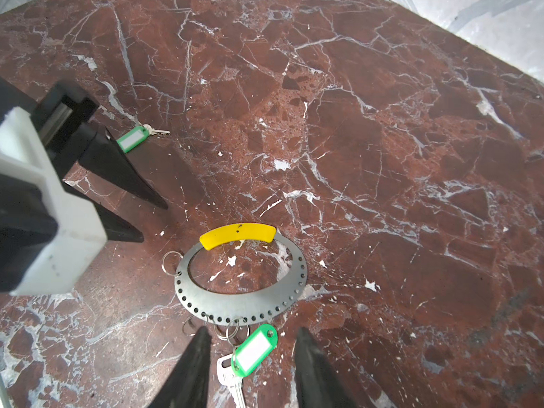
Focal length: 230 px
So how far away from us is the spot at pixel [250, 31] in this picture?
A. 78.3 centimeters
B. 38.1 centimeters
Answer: B
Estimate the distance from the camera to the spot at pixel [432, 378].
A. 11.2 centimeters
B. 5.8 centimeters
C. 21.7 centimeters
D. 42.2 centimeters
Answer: C
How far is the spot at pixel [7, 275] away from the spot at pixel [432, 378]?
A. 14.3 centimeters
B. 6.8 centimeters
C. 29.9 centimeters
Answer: C
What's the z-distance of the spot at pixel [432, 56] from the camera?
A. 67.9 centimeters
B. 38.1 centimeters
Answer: B
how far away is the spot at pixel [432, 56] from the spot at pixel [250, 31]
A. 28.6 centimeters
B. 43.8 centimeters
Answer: A
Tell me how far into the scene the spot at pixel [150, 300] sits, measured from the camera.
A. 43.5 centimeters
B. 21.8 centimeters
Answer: B
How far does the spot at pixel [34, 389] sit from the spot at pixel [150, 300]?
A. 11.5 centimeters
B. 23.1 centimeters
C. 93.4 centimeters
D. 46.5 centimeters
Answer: A
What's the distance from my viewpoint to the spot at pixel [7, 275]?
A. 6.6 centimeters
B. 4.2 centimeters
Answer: A
